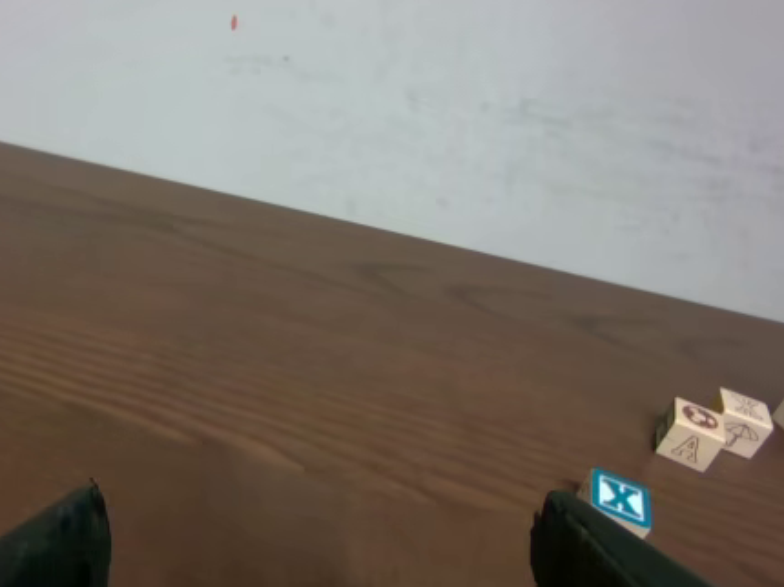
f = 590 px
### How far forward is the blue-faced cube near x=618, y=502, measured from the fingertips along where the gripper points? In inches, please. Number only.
6.1

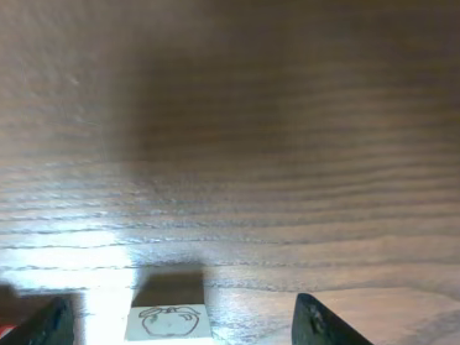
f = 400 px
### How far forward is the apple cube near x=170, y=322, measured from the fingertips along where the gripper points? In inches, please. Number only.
1.6

